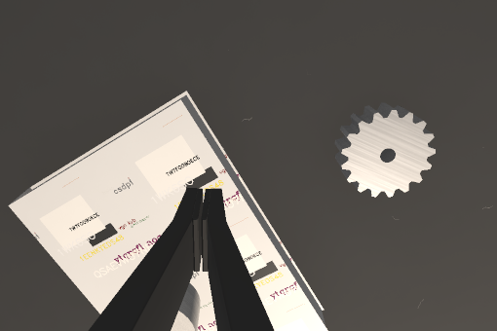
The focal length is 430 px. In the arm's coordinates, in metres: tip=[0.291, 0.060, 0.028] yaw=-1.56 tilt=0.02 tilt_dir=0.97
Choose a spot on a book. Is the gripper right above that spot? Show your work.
Book: pixel (137, 205)
Where the gripper would land: (218, 133)
Offset right in the picture ≈ -0.047 m
Offset up in the picture ≈ -0.038 m
Picture right, in the arm's axes = (cos(yaw), sin(yaw)) = (cos(-1.56), sin(-1.56)) = (0.011, -1.000)
Picture up, in the arm's axes = (-sin(yaw), cos(yaw)) = (1.000, 0.011)
Move = offset right * picture right + offset up * picture up = -0.047 * (0.011, -1.000) + (-0.038) * (1.000, 0.011) = (-0.039, 0.047) m
Target = tip + move = (0.291, 0.060) + (-0.039, 0.047) = (0.252, 0.107) m
Length of the move = sqrt((-0.039)^2 + 0.047^2) = 0.061 m
Lined up (within 0.02 m)? 0.061 >= 0.02, so no
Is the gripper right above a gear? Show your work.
Gear: pixel (393, 160)
Where the gripper would land: (218, 133)
Offset right in the picture ≈ 0.104 m
Offset up in the picture ≈ -0.010 m
Picture right, in the arm's axes = (cos(yaw), sin(yaw)) = (cos(-1.56), sin(-1.56)) = (0.011, -1.000)
Picture up, in the arm's axes = (-sin(yaw), cos(yaw)) = (1.000, 0.011)
Move = offset right * picture right + offset up * picture up = 0.104 * (0.011, -1.000) + (-0.010) * (1.000, 0.011) = (-0.009, -0.104) m
Target = tip + move = (0.291, 0.060) + (-0.009, -0.104) = (0.282, -0.044) m
Length of the move = sqrt((-0.009)^2 + (-0.104)^2) = 0.104 m
Lined up (within 0.02 m)? 0.104 >= 0.02, so no
